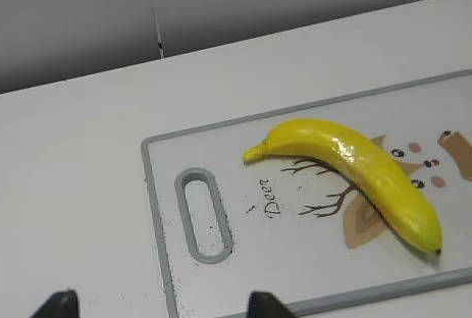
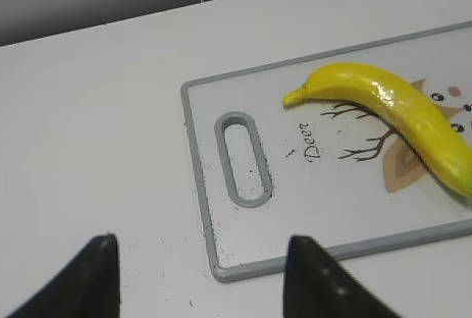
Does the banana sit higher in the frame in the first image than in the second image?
no

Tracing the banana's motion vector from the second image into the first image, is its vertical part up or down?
down

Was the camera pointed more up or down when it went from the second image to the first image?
up

